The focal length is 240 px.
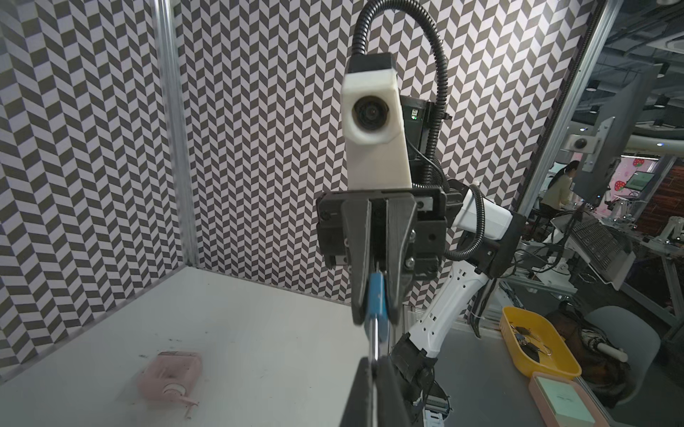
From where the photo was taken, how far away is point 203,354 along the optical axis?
1.787ft

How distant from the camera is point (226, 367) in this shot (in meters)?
0.530

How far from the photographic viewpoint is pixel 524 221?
459mm

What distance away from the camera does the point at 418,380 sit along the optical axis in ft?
1.605

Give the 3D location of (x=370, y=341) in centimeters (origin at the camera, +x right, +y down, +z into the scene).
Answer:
(0.0, 4.4, 10.6)

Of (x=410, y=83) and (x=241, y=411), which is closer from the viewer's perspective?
(x=241, y=411)

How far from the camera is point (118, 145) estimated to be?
562 mm

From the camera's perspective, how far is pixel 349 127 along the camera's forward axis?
0.476 feet

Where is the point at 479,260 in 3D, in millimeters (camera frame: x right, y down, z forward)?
(213, 46, 469)

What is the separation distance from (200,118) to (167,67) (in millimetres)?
120

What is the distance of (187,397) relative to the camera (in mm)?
445

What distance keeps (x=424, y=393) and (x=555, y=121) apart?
665mm

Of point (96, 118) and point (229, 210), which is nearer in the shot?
point (96, 118)

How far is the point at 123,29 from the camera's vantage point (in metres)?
0.528

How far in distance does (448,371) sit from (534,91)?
696 mm

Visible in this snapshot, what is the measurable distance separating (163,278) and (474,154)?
985mm

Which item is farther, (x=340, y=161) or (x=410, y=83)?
(x=340, y=161)

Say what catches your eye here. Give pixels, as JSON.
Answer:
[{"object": "bumpy black cable", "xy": [441, 66]}]
